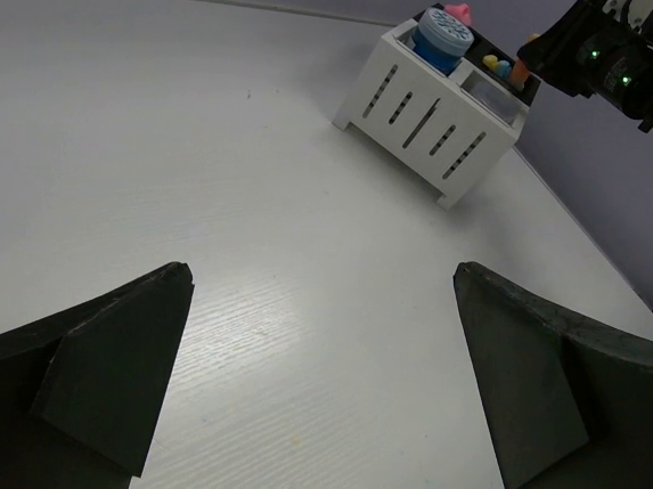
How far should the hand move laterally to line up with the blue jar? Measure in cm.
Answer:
right by 11.8 cm
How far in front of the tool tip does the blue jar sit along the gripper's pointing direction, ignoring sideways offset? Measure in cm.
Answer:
approx. 37.5 cm
